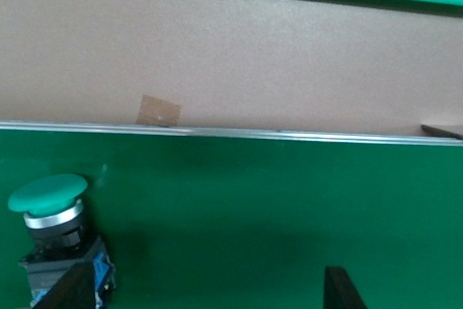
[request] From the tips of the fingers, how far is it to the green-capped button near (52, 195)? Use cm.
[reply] approx. 10.1 centimetres
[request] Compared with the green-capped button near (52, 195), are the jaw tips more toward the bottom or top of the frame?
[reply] bottom
